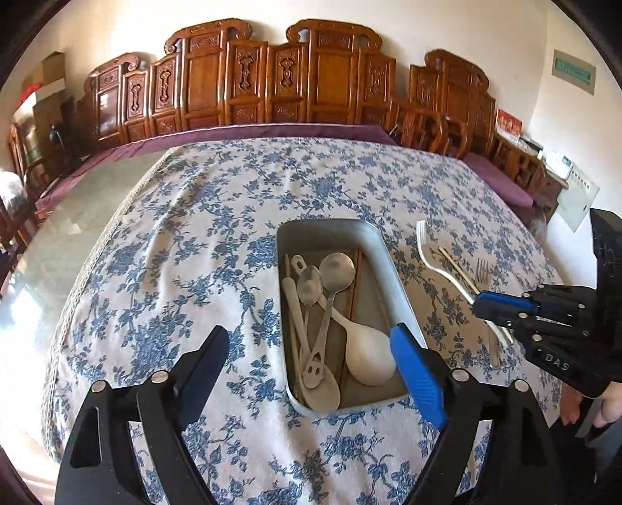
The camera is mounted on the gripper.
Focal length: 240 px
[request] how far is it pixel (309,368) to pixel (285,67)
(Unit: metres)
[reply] 1.356 meters
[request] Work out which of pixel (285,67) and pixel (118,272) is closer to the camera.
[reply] pixel (118,272)
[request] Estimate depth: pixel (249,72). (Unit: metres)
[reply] 0.933 meters
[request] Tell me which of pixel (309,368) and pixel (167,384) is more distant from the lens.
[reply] pixel (309,368)
